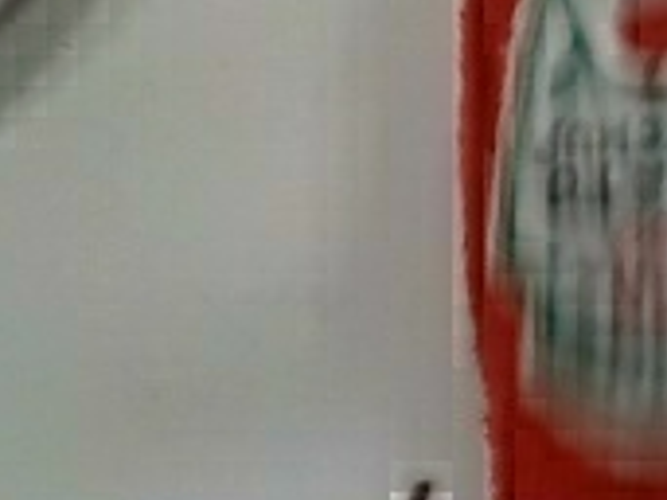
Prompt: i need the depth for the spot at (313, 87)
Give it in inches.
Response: 9.2

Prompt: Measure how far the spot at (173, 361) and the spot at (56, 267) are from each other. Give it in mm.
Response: 29

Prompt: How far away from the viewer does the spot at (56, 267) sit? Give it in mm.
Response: 237

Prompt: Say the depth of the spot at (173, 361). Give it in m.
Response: 0.231

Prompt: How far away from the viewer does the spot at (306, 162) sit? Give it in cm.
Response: 23.3

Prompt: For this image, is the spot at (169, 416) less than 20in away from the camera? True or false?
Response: True.

